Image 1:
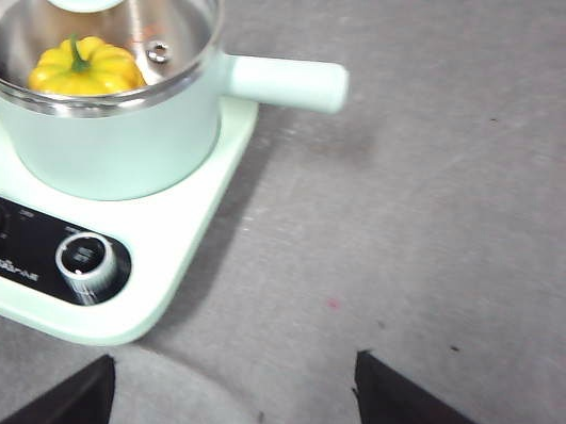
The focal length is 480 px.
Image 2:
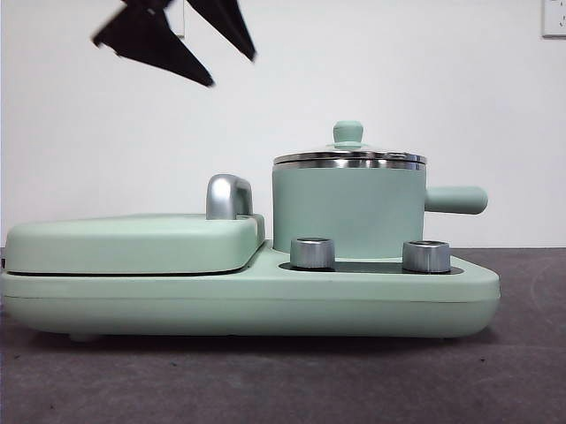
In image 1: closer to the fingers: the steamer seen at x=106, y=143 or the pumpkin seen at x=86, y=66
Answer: the steamer
